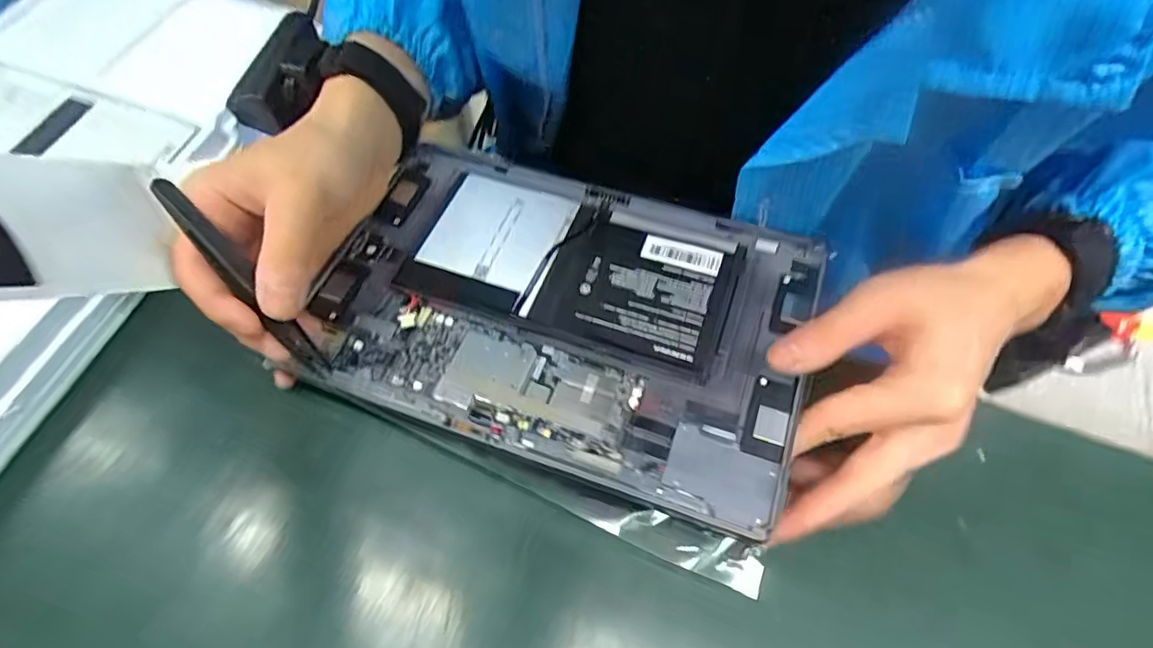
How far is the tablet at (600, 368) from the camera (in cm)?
31.5
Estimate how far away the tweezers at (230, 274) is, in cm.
26.8
